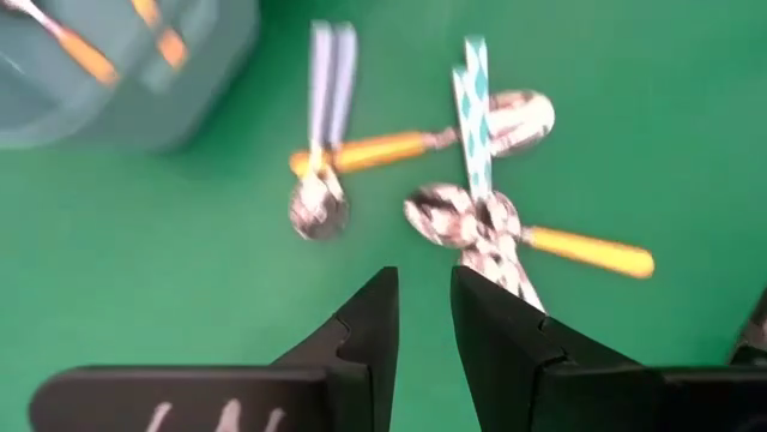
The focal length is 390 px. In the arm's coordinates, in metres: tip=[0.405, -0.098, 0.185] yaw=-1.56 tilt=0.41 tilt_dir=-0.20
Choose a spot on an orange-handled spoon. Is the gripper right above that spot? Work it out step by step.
Orange-handled spoon: at (373, 153)
Spot straight below the gripper: (379, 258)
Gap right in the image ≈ -0.006 m
Gap up in the image ≈ 0.077 m
Image right, in the arm's axes = (cos(yaw), sin(yaw)) = (cos(-1.56), sin(-1.56)) = (0.011, -1.000)
Image up, in the arm's axes = (-sin(yaw), cos(yaw)) = (1.000, 0.011)
Move = gap right · image right + gap up · image up = -0.006 · (0.011, -1.000) + 0.077 · (1.000, 0.011) = (0.077, 0.007) m
Goal = tip + move = (0.405, -0.098) + (0.077, 0.007) = (0.482, -0.091) m
Length of the move = √(0.077² + 0.007²) = 0.077 m
Lined up (within 0.02 m)? 0.077 ≥ 0.02, so no
